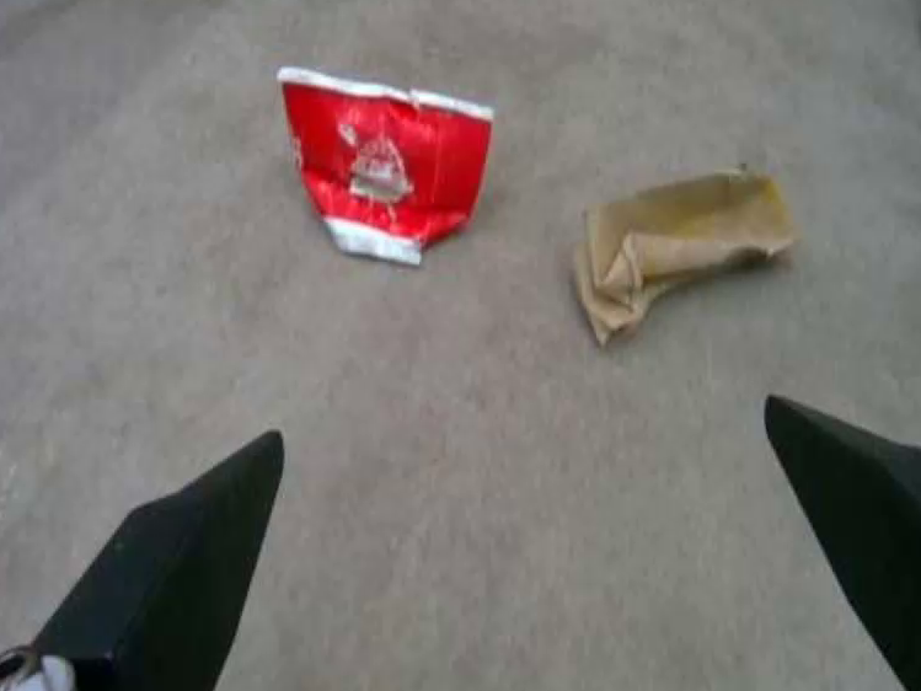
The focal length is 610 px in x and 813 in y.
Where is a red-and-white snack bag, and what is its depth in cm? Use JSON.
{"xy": [390, 159], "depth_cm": 46.4}
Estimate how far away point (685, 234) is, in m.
0.442
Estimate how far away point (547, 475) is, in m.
0.378
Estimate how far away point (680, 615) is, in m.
0.333
